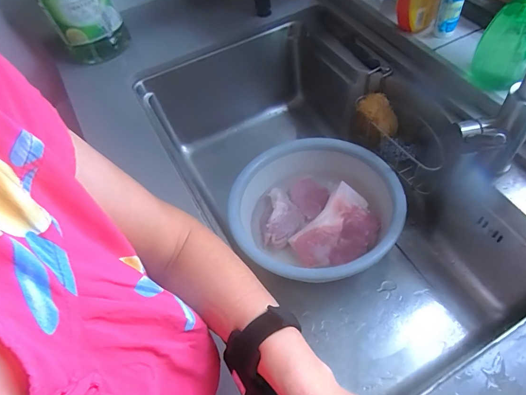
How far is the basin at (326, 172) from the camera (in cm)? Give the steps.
Opposite edges: (227, 209), (407, 209)
True size ~ 35.3 cm
Apparent size = 407 - 227 = 180 px
Focal length ~ 350 px
Distance from the camera = focal length * true size / apparent size = 350 * 35.3 / 180 = 68.6 cm
